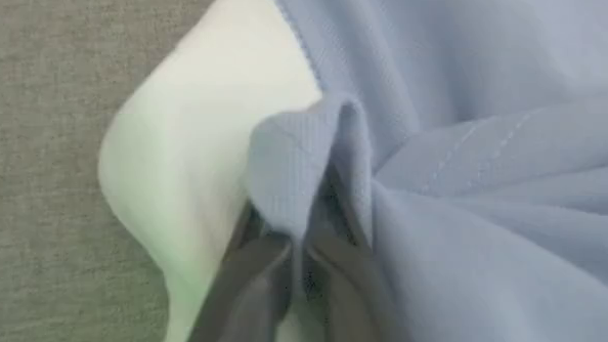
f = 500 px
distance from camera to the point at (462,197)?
roughly 4.8 in
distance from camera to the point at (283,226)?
roughly 3.6 in
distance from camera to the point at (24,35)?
roughly 5.4 in
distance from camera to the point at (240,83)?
roughly 5.1 in
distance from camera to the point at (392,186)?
roughly 4.8 in
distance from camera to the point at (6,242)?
roughly 4.5 in
